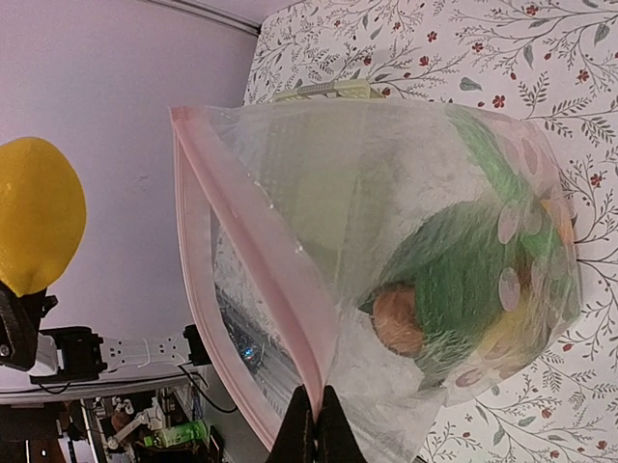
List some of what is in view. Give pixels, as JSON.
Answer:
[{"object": "pinkish zipper", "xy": [199, 289]}]

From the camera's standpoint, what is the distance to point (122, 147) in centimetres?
65.9

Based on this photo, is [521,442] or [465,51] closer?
[521,442]

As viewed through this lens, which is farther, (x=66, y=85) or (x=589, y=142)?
(x=66, y=85)

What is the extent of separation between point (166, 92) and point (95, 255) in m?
0.426

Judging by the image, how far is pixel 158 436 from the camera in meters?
0.819

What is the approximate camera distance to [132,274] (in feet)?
2.445

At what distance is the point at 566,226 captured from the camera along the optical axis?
0.248m

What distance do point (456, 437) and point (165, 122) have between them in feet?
2.743

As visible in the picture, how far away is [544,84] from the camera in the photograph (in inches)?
10.75

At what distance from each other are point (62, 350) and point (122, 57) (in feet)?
2.045

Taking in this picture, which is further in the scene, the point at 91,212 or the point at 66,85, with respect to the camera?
the point at 91,212

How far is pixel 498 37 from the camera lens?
1.008 ft

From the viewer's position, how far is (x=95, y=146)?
617 millimetres

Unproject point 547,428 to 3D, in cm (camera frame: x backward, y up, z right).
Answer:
(-25.0, -22.0, 26.1)

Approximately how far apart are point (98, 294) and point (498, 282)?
84.3 cm

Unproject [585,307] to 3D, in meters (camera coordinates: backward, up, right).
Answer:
(-0.242, -0.077, 0.274)

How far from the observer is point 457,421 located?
33.6 cm
